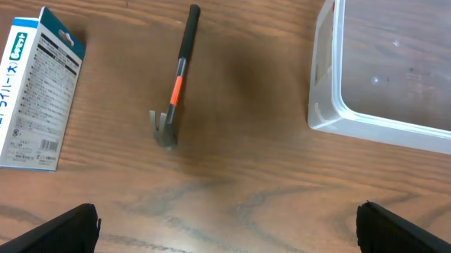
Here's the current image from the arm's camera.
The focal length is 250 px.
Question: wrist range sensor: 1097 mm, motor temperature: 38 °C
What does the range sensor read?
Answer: The wrist range sensor reads 1097 mm.

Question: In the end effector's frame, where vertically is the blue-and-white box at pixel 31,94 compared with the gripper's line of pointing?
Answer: Up by 0.2 centimeters.

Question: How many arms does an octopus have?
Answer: An octopus has eight arms.

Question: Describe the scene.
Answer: A wooden surface with visible grain holds a white and blue printed box on the left and part of a translucent white plastic container on the right. Between them lies a thin utensil with a black and orange handle and a greyish forked end. Two black gripper fingers show at the bottom corners.

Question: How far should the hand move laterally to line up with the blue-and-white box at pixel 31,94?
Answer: Left by 18.3 centimeters.

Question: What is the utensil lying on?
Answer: The utensil is lying on a wooden surface.

